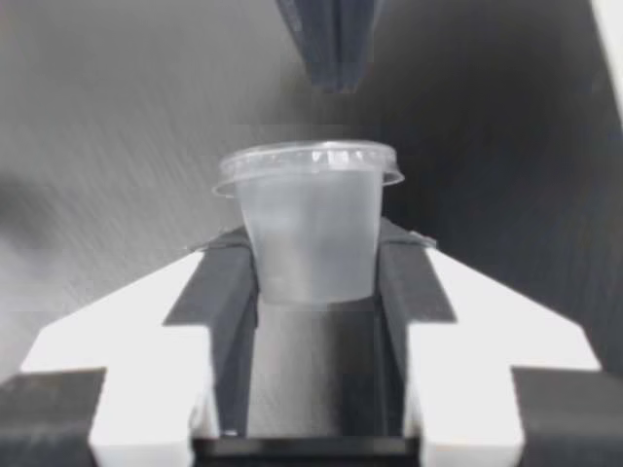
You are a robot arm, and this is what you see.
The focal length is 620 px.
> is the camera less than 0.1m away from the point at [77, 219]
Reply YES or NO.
NO
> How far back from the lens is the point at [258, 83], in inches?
8.0in
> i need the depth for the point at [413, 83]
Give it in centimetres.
18.6cm
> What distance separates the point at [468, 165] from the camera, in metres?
0.173m
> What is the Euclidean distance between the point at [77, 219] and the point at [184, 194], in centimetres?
3.8cm
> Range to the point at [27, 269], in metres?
0.198m
